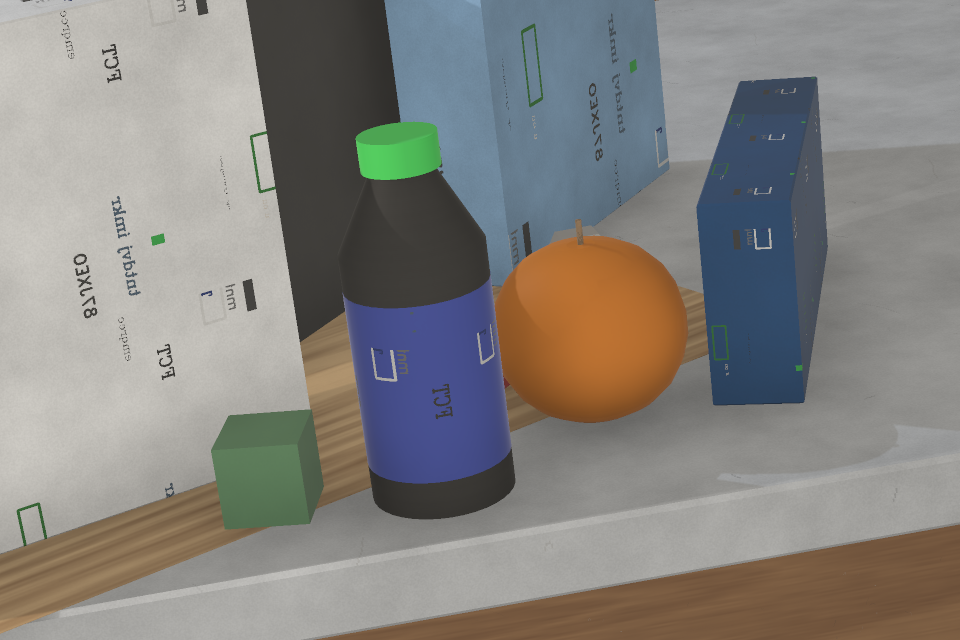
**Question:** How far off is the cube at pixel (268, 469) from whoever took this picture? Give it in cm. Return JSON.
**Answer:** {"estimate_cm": 78.5}

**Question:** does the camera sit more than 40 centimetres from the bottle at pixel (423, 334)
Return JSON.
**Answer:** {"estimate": true}

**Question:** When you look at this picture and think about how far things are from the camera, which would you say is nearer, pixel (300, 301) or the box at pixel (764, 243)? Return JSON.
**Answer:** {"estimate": "box at pixel (764, 243)"}

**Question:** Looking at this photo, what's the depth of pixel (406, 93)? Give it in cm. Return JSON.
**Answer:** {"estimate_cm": 100.6}

